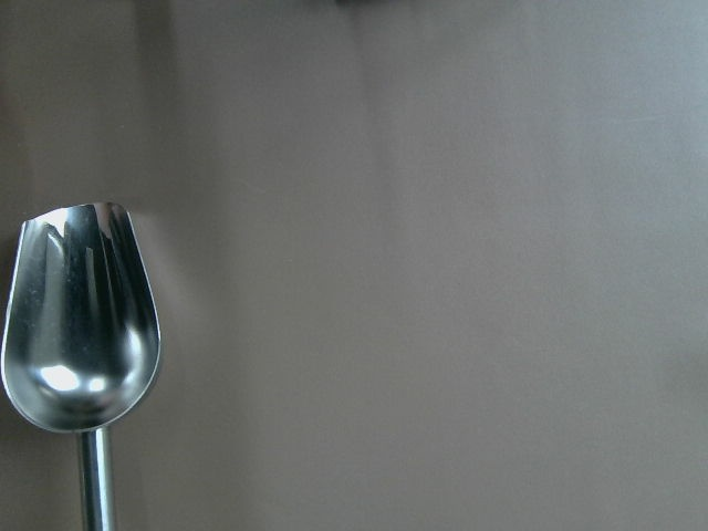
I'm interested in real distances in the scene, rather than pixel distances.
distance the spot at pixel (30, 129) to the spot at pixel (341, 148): 0.21 m.
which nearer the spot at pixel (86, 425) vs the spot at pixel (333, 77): The spot at pixel (86, 425).
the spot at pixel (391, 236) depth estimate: 0.36 m.
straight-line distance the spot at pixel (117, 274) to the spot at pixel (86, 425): 0.09 m.
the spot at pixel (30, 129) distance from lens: 0.35 m.
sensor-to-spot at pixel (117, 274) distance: 0.33 m.
